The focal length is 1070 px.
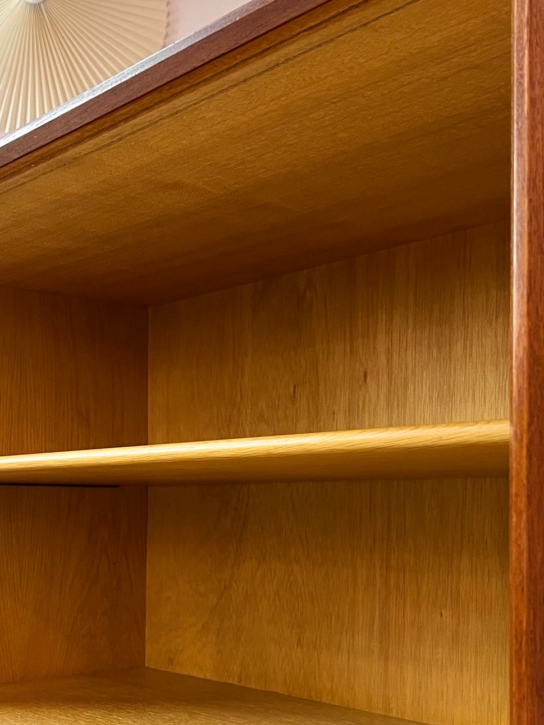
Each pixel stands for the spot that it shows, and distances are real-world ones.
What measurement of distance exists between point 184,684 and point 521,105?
1.02 metres

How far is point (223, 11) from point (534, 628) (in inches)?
74.3

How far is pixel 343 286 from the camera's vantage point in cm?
132

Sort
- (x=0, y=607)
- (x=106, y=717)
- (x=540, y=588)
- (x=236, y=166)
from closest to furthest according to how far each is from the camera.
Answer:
(x=540, y=588), (x=236, y=166), (x=106, y=717), (x=0, y=607)

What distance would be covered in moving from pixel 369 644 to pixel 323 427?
0.27 metres

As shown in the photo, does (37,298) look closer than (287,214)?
No

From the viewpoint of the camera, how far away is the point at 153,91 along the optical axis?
0.80 m

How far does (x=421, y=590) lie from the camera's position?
1189 mm

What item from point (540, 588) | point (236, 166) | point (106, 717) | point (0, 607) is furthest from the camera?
point (0, 607)

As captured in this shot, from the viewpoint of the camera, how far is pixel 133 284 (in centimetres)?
144

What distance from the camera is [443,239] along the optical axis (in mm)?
1210

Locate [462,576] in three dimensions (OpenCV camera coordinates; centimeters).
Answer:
(21, 23, 115)

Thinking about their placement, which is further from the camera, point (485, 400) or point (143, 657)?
point (143, 657)

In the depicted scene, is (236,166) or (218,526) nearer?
(236,166)

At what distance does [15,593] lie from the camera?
141cm

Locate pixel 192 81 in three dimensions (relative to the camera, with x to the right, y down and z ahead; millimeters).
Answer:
(-56, -195, 775)

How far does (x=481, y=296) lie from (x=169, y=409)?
559mm

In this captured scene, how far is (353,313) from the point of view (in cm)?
130

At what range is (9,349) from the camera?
1467mm

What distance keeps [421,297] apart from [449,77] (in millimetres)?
479

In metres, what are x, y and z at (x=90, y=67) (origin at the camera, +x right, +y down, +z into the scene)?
(-0.36, -0.58, 2.20)

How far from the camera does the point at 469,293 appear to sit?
46.4 inches

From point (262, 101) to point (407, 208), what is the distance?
12.4 inches
